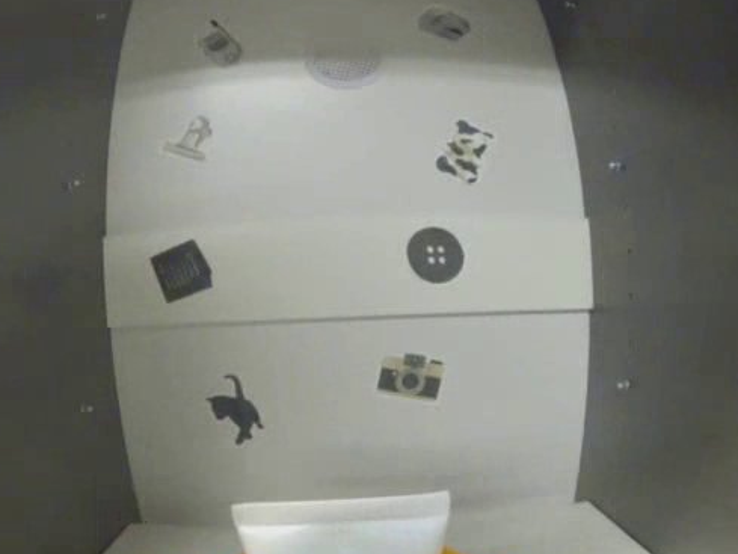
Does point x=32, y=375 lie farther from the camera than point x=524, y=169?
No
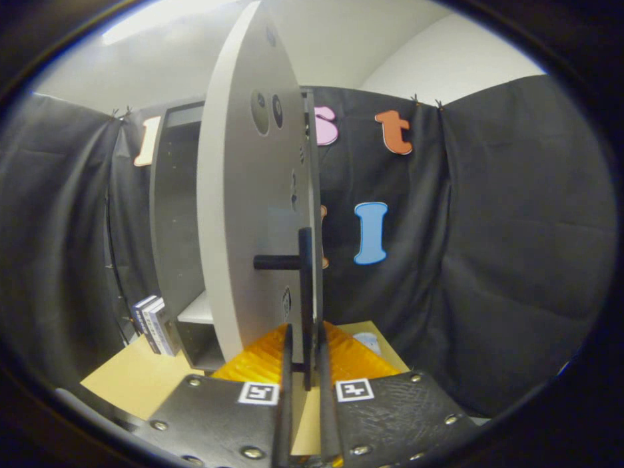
Does point x=154, y=219 lie farther from the camera than point x=373, y=249?
No
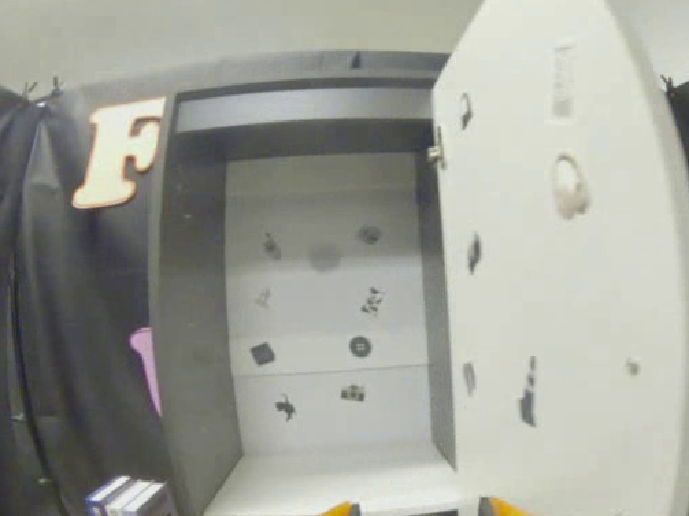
Does point x=458, y=305 lie farther from the camera than point x=222, y=424?
No
